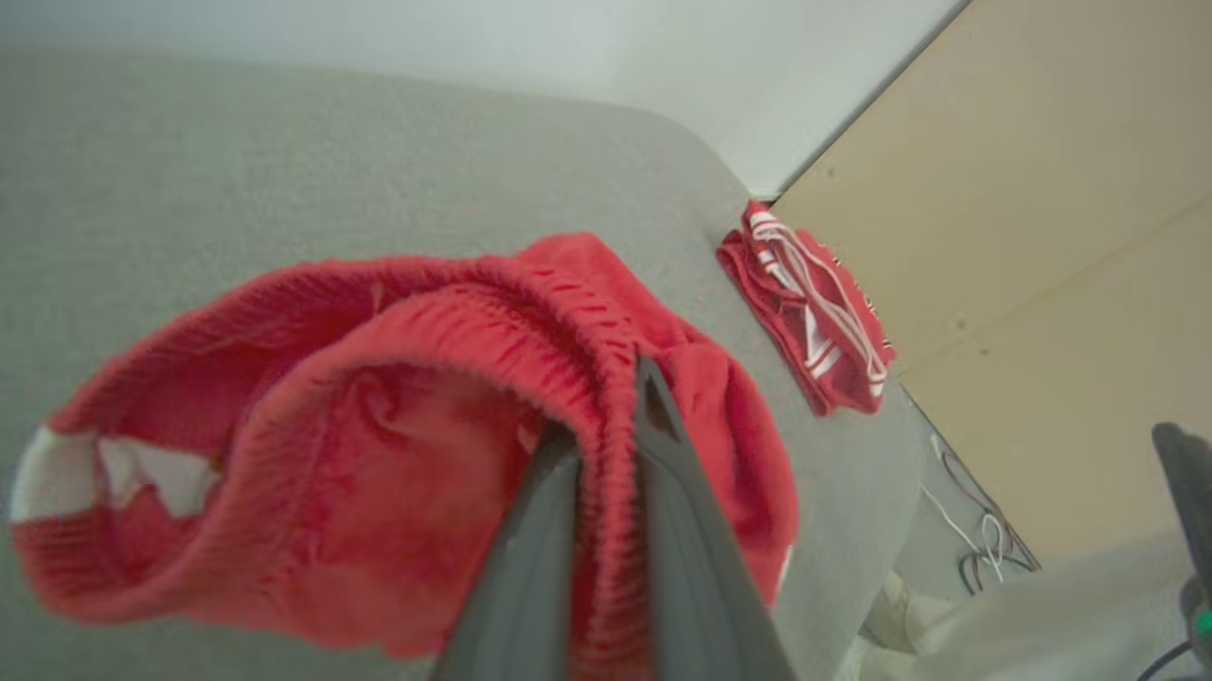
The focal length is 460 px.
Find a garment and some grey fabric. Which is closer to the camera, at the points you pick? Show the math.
Garment: pixel (793, 280), depth: about 36.7 cm
Grey fabric: pixel (195, 171), depth: about 18.2 cm
Compare the depths: 18.2 < 36.7
Closer to the camera: grey fabric
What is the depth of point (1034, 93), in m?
0.879
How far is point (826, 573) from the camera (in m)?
0.291
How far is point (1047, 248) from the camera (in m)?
0.946
